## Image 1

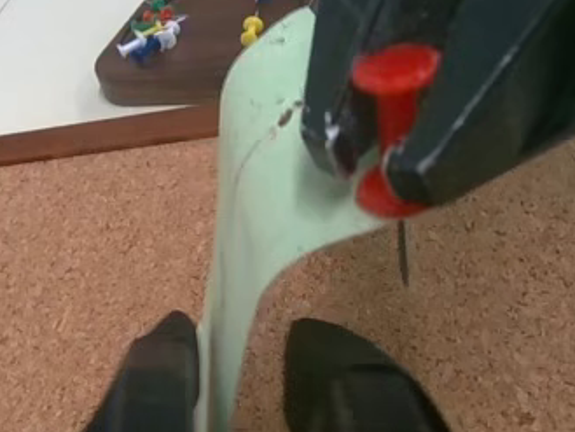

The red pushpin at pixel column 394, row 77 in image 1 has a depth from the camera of 60 mm.
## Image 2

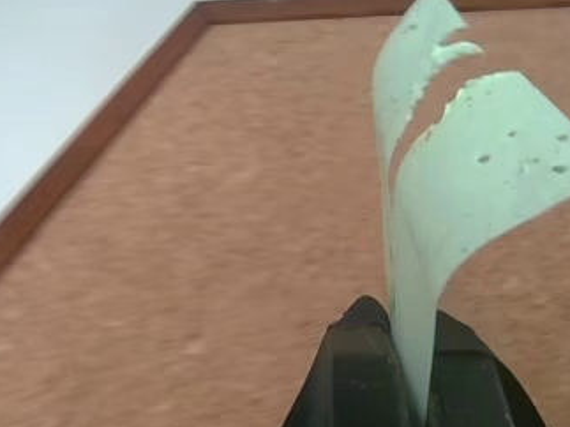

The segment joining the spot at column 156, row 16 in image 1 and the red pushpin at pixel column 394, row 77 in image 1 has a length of 276 mm.
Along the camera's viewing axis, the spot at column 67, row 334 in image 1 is 176 mm out.
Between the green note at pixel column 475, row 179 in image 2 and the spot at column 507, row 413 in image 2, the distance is 23 mm.
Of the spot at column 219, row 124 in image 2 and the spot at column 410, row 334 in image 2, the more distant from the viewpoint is the spot at column 219, row 124 in image 2.
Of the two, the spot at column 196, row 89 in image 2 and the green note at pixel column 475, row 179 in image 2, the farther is the spot at column 196, row 89 in image 2.
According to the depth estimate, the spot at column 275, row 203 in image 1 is 78 mm from the camera.
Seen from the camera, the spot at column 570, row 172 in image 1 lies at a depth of 190 mm.
